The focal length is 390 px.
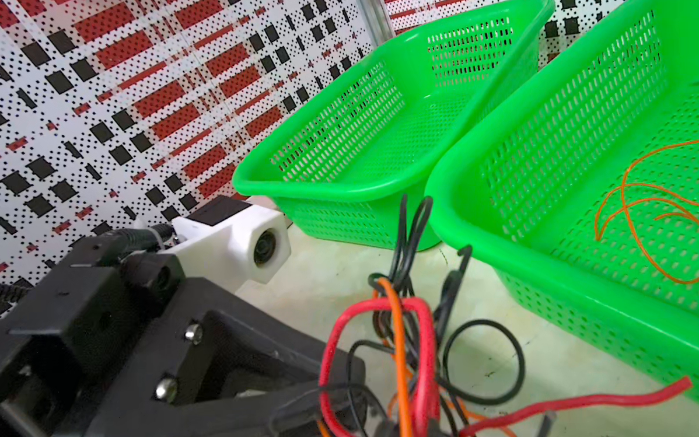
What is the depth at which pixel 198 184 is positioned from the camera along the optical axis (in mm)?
673

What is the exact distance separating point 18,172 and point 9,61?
0.401ft

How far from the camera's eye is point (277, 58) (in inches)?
27.68

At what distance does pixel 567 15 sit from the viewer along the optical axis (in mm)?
525

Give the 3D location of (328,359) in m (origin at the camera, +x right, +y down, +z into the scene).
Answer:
(-0.007, 0.049, 0.145)

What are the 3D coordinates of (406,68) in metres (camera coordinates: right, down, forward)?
(0.092, -0.216, 0.605)

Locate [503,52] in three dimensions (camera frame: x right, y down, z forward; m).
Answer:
(0.213, -0.212, 0.517)

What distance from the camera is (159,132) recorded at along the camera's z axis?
629 millimetres

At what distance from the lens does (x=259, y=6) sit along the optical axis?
0.671 metres

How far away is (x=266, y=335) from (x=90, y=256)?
2.58 inches

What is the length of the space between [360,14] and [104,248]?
73.6cm

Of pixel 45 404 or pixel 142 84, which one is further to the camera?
pixel 142 84

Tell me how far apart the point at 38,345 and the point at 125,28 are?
57.3cm

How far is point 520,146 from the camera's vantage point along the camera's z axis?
28.1cm

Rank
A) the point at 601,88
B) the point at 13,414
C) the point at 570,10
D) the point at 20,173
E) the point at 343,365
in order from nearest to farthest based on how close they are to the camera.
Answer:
the point at 13,414
the point at 343,365
the point at 601,88
the point at 570,10
the point at 20,173

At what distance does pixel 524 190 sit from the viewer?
0.287 m

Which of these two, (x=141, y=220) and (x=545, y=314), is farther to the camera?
(x=141, y=220)

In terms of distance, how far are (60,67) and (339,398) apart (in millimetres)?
595

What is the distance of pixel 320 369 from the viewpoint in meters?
0.154

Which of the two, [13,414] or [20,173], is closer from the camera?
[13,414]

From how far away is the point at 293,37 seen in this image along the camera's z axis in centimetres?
71.3

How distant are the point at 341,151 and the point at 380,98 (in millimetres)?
110

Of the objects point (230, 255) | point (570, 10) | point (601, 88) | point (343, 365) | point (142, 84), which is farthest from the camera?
point (142, 84)
